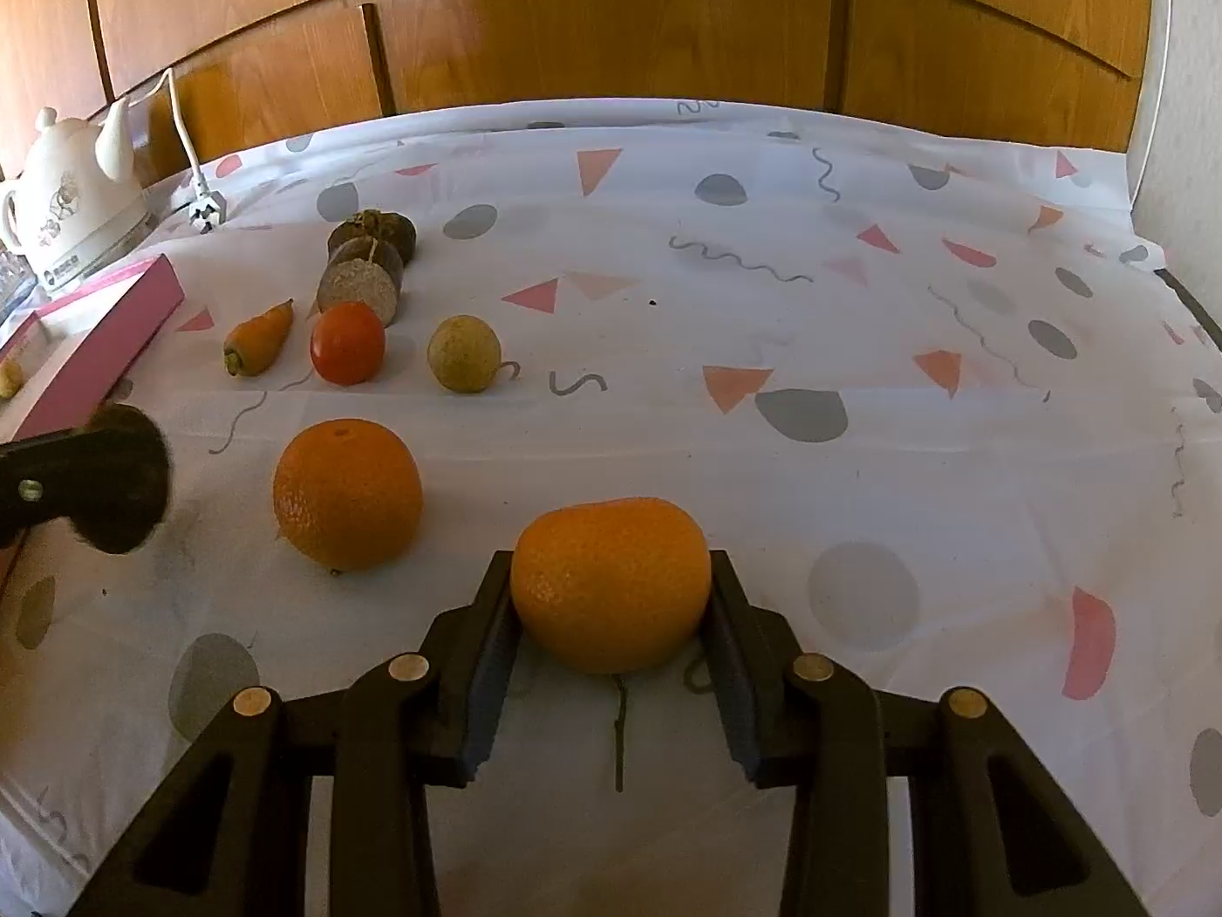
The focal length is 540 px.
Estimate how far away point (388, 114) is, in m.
0.393
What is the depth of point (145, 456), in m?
0.108
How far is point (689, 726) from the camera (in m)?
0.097
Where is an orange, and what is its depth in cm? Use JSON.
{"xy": [608, 583], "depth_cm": 9.3}
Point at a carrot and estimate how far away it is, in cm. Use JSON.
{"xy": [249, 351], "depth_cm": 17.7}
